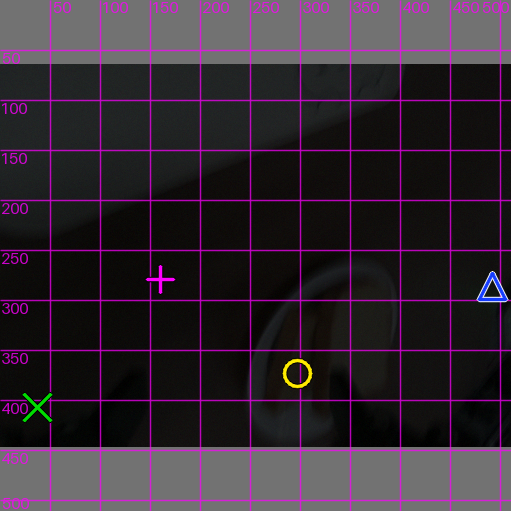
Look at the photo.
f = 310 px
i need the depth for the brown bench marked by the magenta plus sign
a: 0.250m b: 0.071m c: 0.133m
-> a
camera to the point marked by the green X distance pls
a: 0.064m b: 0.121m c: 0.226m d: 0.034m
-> c
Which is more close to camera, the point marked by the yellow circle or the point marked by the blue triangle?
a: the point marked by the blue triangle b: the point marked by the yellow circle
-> b
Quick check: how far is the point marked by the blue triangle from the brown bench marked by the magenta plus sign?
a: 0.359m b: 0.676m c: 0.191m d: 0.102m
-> b
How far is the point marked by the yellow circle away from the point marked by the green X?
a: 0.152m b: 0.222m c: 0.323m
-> b
